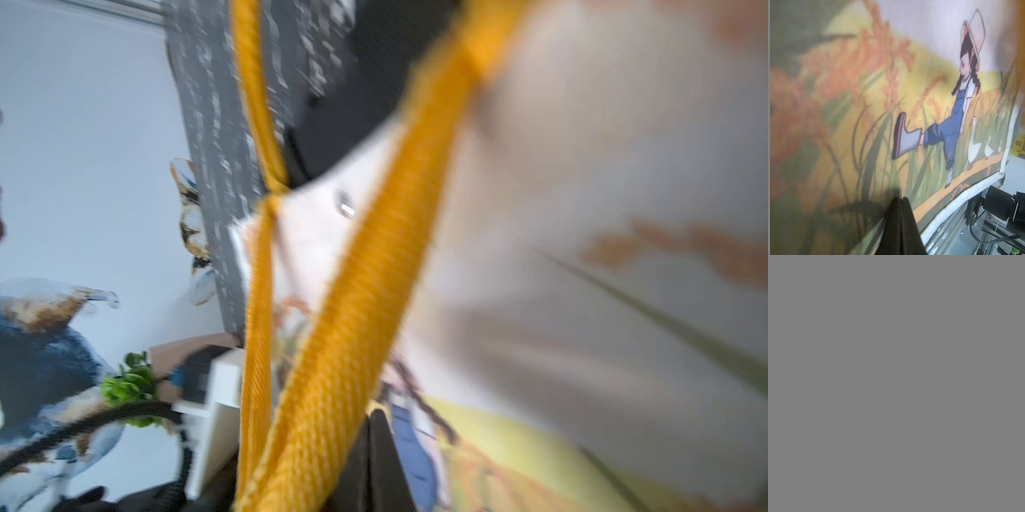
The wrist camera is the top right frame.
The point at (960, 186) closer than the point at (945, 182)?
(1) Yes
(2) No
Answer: (2) No
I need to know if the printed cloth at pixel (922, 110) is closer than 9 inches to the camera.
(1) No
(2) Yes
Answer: (2) Yes
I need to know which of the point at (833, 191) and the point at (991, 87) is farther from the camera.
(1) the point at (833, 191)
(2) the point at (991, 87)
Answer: (2) the point at (991, 87)
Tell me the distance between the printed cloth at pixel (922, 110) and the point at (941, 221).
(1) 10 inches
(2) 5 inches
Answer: (2) 5 inches
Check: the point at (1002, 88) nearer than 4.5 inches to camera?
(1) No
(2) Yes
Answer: (1) No
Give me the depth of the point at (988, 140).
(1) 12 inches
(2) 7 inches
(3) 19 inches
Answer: (2) 7 inches
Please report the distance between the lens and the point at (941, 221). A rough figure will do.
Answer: 6 inches
